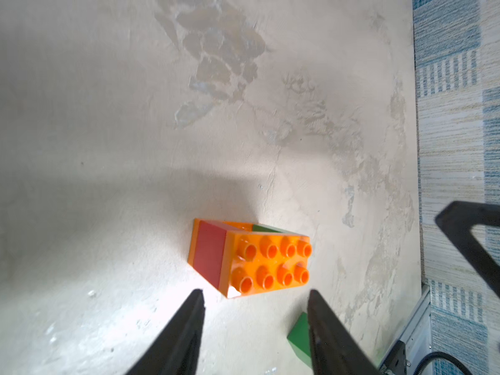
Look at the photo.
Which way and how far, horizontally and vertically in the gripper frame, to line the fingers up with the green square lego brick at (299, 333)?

Right by 1.6in, down by 5.2in.

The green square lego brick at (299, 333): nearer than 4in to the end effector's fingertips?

Nope.

